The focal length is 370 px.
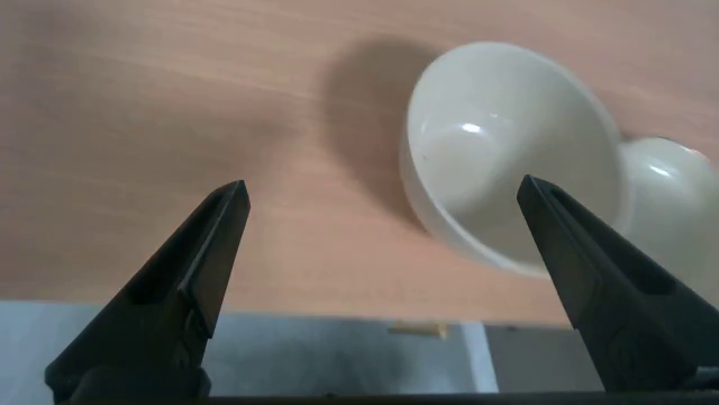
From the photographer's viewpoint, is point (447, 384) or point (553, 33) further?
point (447, 384)

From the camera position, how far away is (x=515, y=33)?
0.973 feet

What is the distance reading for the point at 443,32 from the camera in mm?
271

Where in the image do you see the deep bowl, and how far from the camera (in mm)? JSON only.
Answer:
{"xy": [507, 158], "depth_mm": 246}

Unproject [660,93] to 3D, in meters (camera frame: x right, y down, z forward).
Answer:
(0.276, -0.104, 0.330)

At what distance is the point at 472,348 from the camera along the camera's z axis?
1.029m

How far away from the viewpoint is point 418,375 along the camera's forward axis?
0.972m

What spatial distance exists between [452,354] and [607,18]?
0.886 m

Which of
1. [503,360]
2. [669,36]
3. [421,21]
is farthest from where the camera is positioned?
[503,360]

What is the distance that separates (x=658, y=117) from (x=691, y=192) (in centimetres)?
7.2

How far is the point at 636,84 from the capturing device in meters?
0.323

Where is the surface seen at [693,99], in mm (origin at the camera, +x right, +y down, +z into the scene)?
(319, -103, 344)

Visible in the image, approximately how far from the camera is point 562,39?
31.2cm

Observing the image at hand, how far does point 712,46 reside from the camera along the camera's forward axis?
1.280ft

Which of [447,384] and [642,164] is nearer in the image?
[642,164]

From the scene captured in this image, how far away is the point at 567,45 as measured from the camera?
31.2cm

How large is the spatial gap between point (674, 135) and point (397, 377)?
2.743ft

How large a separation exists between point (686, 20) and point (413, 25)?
34.7cm
